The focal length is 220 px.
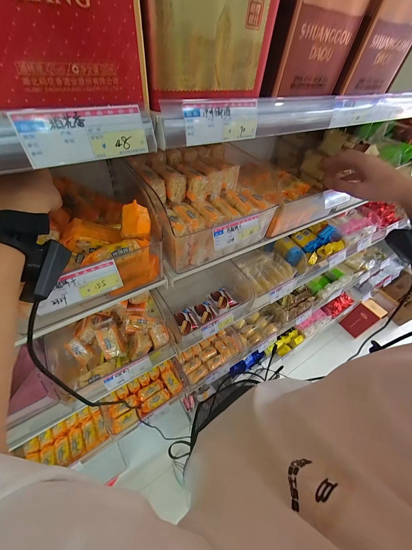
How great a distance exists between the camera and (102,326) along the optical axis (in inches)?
21.33

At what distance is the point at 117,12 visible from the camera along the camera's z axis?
163 mm

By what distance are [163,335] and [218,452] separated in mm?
269

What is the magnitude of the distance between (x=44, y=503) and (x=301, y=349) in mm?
1914

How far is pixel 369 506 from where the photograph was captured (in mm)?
120

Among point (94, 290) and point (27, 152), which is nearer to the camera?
point (27, 152)

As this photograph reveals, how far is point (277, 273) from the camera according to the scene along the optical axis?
0.76m

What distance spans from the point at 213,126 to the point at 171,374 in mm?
748

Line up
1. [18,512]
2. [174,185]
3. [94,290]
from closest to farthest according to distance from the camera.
1. [18,512]
2. [94,290]
3. [174,185]

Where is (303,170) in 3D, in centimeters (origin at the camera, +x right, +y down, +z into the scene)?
(28.6, -30.5, 63.5)

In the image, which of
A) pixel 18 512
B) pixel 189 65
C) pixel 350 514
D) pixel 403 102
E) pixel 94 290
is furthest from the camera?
pixel 403 102

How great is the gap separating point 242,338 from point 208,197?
0.63 m

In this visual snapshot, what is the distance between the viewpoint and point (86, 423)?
69.6 cm

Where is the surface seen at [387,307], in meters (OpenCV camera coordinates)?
(1.400, 0.248, 1.680)

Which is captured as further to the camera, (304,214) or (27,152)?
(304,214)

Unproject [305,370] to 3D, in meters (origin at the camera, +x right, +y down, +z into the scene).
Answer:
(0.753, 0.720, 1.645)

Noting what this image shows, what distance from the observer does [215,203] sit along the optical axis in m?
0.43

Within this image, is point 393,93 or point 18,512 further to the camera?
point 393,93

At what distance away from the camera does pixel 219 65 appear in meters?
0.23

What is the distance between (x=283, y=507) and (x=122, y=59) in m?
0.37

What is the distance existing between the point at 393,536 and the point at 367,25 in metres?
0.51

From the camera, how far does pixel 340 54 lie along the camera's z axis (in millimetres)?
303

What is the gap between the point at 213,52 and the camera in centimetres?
21.9
